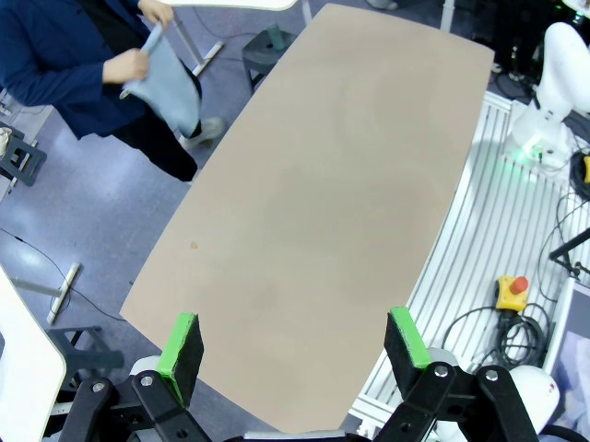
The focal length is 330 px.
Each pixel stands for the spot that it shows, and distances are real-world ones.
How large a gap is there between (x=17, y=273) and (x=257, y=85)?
95.53 inches

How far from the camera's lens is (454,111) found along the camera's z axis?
77.6cm

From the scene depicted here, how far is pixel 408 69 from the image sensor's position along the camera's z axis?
843 mm

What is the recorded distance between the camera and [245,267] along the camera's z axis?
2.458 feet

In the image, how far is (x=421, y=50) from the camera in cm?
85.9

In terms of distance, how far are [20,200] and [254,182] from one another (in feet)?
9.28

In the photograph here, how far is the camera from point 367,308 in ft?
2.20

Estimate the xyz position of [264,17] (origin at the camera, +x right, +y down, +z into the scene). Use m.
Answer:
(-0.239, -1.700, 2.344)

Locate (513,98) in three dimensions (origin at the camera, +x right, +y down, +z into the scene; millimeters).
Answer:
(1411, -829, 1705)

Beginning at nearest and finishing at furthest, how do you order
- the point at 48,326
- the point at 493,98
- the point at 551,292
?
the point at 551,292 → the point at 493,98 → the point at 48,326

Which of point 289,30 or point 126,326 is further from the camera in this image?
point 289,30

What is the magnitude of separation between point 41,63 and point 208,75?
65.10 inches

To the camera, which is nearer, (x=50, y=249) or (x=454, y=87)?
(x=454, y=87)

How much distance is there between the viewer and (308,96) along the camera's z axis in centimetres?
87.3

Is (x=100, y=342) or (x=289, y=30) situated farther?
(x=289, y=30)

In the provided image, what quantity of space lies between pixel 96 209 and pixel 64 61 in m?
1.51

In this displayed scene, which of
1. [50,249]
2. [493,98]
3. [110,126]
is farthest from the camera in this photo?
[50,249]

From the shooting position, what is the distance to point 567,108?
62.2 cm

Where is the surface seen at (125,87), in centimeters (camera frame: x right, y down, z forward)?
(-50.9, -42.7, 86.8)

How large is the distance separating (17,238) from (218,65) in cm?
216.7

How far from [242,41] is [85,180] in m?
1.60

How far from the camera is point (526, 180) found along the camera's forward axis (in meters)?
0.81

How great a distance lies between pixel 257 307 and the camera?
2.346 ft
